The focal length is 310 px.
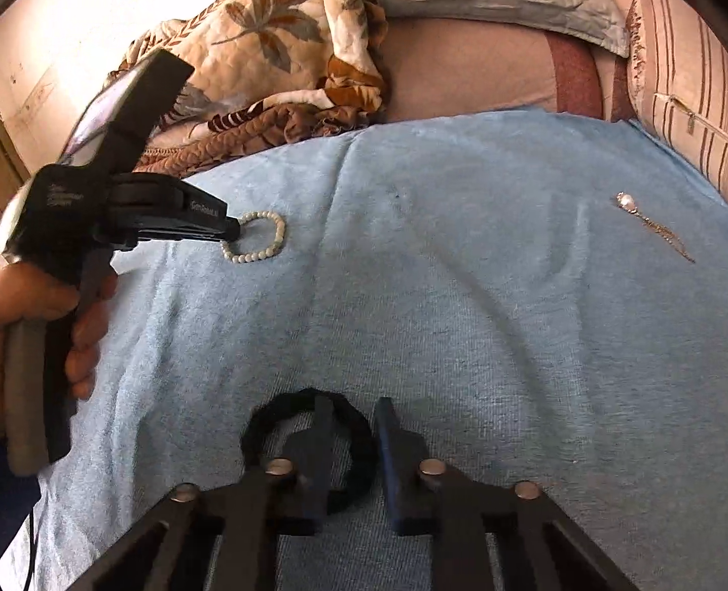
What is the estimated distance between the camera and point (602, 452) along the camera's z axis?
0.084 metres

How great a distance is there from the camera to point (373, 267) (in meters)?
0.179

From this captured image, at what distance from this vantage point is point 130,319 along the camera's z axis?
0.203 metres

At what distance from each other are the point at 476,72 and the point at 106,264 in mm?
451

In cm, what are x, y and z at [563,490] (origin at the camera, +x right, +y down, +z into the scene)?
(7.5, 6.9, 8.0)

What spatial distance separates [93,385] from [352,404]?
0.135 meters

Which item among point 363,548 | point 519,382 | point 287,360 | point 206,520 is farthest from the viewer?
point 287,360

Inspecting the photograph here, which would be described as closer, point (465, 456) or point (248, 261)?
point (465, 456)

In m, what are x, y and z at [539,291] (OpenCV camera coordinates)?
(0.090, -0.004, 0.142)

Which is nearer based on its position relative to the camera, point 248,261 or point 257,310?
point 257,310

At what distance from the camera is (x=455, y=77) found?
33.3cm

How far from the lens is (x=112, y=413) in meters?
0.144

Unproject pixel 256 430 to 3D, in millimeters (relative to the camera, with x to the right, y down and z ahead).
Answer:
(-49, 60, 126)

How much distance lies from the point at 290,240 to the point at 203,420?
13.4 centimetres

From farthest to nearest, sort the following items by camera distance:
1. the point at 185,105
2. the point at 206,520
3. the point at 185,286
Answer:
the point at 185,105 → the point at 185,286 → the point at 206,520

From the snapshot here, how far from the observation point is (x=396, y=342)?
0.143 meters

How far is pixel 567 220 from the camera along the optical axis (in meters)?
0.173

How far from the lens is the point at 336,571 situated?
7.9 cm

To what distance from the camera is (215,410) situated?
13.7 cm

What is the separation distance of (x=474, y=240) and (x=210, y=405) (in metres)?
0.173

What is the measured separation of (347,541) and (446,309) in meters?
0.112

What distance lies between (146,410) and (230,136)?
0.375 m

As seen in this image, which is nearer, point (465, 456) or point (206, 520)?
point (206, 520)
